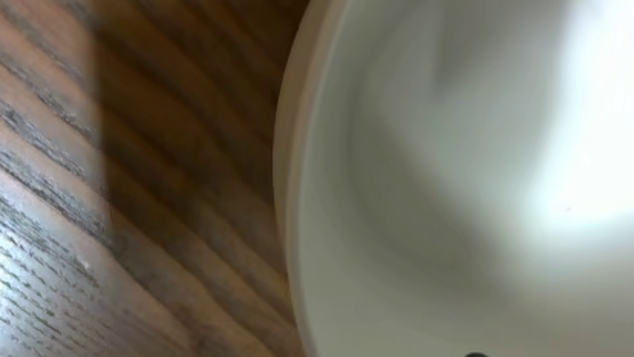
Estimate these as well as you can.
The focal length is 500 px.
Measured from the camera, the spot at pixel (466, 111) is 15.9 centimeters away.
The scene depth at the spot at pixel (434, 9) is 14.7 centimeters.
The distance from the camera to the spot at pixel (101, 327) is 13.6 centimeters.
Weighing the spot at pixel (516, 198) against the spot at pixel (181, 123) for camera distance, the nearer is the spot at pixel (181, 123).
The z-distance from the camera to the spot at pixel (590, 261) is 17.6 centimeters.
The camera is separated from the spot at pixel (60, 108) by 11.8 centimeters.
